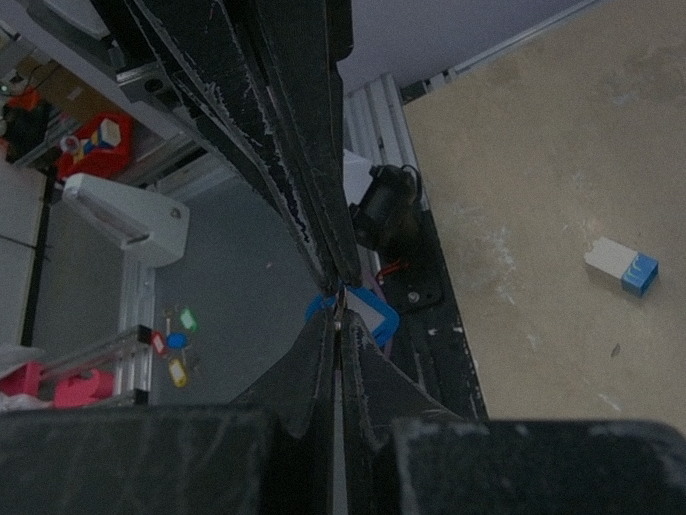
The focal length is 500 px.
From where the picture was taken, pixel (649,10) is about 62 centimetres away.
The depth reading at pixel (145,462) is 3 centimetres.
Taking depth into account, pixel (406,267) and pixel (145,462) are 61 centimetres apart.
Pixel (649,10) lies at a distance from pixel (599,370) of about 46 centimetres.
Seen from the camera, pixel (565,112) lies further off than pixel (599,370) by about 13 centimetres.
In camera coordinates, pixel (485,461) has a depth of 3 centimetres.
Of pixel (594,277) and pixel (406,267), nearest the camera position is pixel (594,277).
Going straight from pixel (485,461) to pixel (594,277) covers 56 centimetres.
